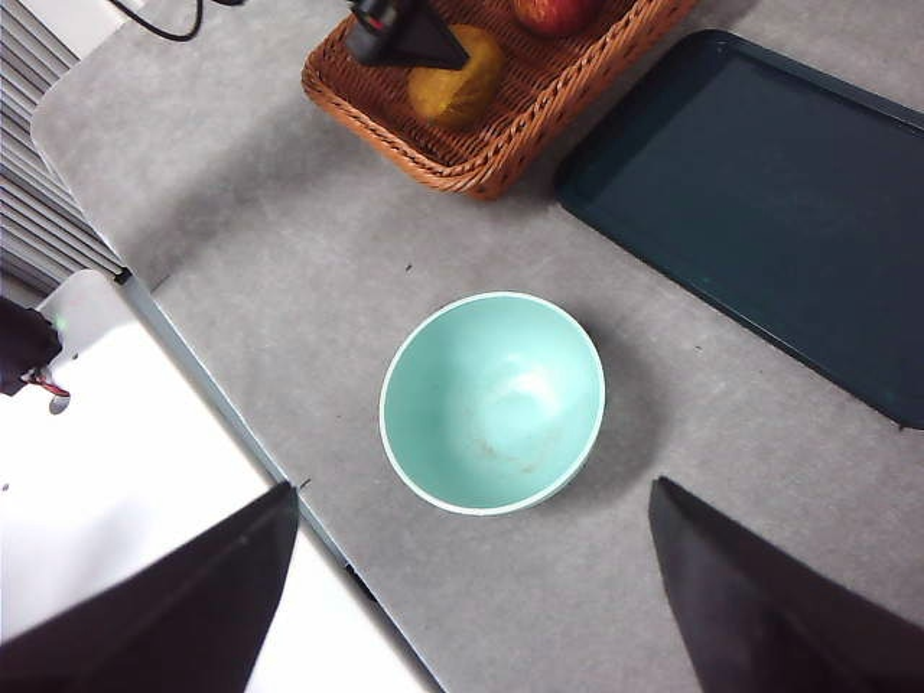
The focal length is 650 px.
Query: Robot, how far forward along the gripper's pointing direction is the bowl at pixel (x=491, y=403) from your fingertips?
Result: 0.242 m
Query: Which way is the bowl at pixel (x=491, y=403) from the fingertips, left or right, and how far?
Result: Right 0.010 m
